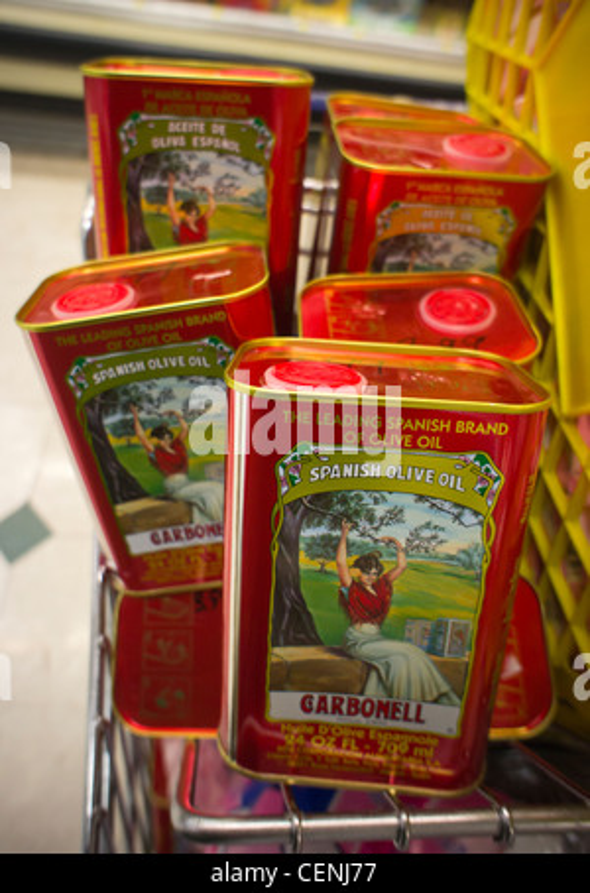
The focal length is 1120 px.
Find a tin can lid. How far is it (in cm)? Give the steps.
Location: (313, 376)
Opposite edges: (264, 374), (364, 378)
Size in pixels = sqrt((364 - 264)**2 + (378 - 374)**2) = 100 px
Physical size ~ 3.6 cm
Depth = focal length * physical size / size in pixels = 1120 * 3.6 / 100 = 40.3 cm
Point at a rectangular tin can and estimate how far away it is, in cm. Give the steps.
Location: (370, 559)
Opposite edges: (347, 783), (394, 347)
Size in pixels = sqrt((394 - 347)**2 + (783 - 347)**2) = 439 px
Physical size ~ 16.5 cm
Depth = focal length * physical size / size in pixels = 1120 * 16.5 / 439 = 42.1 cm
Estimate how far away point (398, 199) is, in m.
0.50
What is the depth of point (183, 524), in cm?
51.3
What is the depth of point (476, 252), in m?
0.53
